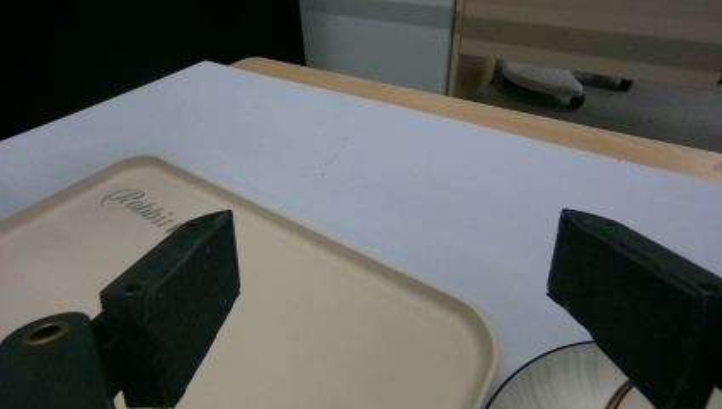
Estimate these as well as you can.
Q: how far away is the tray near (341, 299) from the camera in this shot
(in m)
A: Approximately 0.24 meters.
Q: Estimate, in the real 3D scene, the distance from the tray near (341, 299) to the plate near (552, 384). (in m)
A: Approximately 0.12 meters.
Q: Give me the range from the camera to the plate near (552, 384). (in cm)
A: Approximately 17 centimeters.
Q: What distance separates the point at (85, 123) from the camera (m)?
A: Approximately 0.46 meters.
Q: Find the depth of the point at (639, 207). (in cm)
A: Approximately 29 centimeters.
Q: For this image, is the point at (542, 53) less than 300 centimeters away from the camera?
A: Yes.
